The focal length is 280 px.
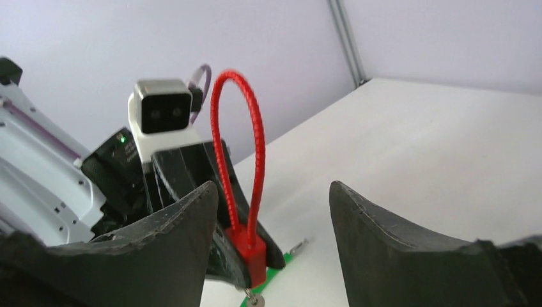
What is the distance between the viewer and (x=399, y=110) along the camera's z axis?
621 millimetres

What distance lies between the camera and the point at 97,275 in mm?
52

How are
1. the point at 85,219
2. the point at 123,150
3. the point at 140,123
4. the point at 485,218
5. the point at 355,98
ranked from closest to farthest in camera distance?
the point at 140,123 → the point at 123,150 → the point at 85,219 → the point at 485,218 → the point at 355,98

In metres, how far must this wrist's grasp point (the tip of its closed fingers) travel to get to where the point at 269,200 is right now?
0.413

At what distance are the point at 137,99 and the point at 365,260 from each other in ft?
0.678

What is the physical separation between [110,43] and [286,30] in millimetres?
445

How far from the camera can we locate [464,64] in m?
0.569

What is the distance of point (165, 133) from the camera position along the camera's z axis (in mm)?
242

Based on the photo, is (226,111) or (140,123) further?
(226,111)

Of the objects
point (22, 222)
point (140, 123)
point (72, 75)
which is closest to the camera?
point (140, 123)

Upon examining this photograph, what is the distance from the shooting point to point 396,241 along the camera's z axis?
7.0cm

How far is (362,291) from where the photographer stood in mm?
93

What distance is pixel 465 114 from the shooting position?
50.7 cm

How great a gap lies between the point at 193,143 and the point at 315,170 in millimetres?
368

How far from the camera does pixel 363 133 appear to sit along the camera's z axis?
1.989 ft

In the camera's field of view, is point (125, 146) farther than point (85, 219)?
No

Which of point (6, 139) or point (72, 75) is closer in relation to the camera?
point (6, 139)

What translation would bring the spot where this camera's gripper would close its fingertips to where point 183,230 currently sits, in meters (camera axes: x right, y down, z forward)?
(-0.031, 0.009, -0.053)

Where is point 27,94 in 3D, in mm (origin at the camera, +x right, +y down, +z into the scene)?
(-540, -130, 598)

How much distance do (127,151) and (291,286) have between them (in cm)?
26.7

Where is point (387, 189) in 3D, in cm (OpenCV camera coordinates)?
(18.3, 5.7, 44.0)

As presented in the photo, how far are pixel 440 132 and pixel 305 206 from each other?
28.1 cm

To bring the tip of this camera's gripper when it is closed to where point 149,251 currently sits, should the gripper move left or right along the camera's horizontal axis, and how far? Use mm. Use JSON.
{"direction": "left", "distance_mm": 32}

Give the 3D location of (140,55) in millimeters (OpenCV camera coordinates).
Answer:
(-319, -236, 658)

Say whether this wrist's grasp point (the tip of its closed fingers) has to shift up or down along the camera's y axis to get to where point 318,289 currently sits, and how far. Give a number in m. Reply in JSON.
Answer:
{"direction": "down", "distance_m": 0.156}

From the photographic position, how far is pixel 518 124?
1.419 feet

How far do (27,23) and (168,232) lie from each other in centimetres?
73.5
